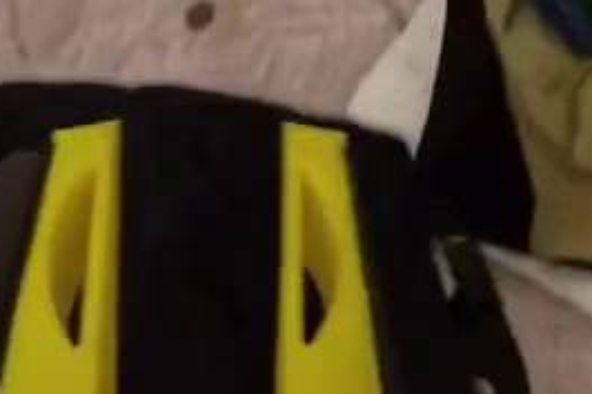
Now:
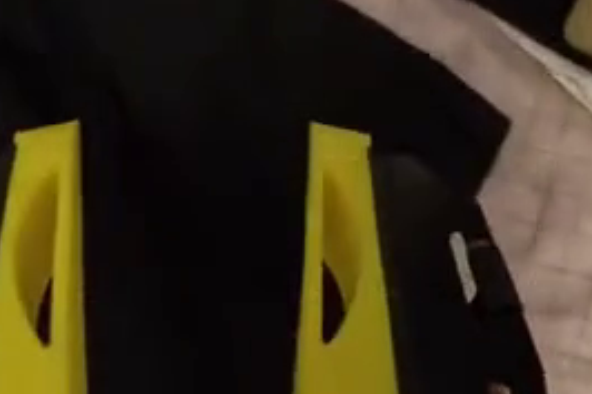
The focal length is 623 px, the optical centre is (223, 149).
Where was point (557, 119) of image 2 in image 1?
[546, 329]
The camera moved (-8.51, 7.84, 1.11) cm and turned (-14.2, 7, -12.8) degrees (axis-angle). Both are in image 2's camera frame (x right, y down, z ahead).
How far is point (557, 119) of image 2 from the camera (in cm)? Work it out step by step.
Same point in image 1: (546, 329)
Lens distortion: too large to triangulate
Estimated depth ≈ 37.9 cm
